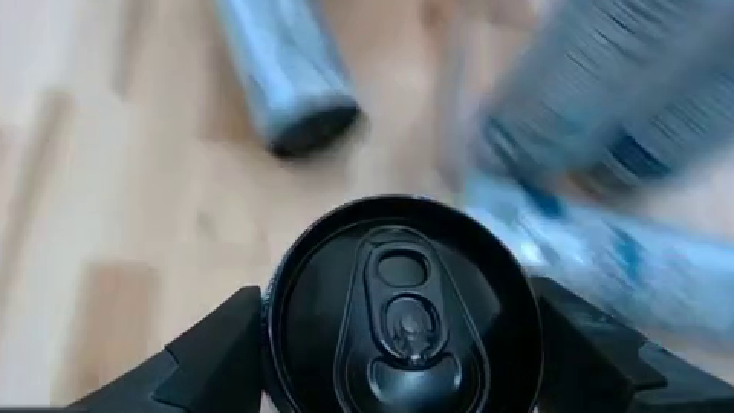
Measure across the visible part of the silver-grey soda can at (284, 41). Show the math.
Real size: about 5.2 cm
Endpoints: (233, 59), (326, 28)
Size in pixels = sqrt((326 - 233)^2 + (59 - 28)^2) = 98 px
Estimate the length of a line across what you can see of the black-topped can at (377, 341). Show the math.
Real size: about 4.7 cm
Endpoints: (267, 346), (541, 336)
Size in pixels = sqrt((541 - 267)^2 + (346 - 336)^2) = 274 px
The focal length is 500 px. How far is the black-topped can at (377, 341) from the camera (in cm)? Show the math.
Depth = focal length * real size / size in pixels = 500 * 4.7 / 274 = 8.6 cm
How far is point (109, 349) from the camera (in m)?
0.237
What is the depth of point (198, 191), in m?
0.275
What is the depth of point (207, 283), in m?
0.255
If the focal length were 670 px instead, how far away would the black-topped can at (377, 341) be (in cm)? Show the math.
Depth = focal length * real size / size in pixels = 670 * 4.7 / 274 = 11.5 cm
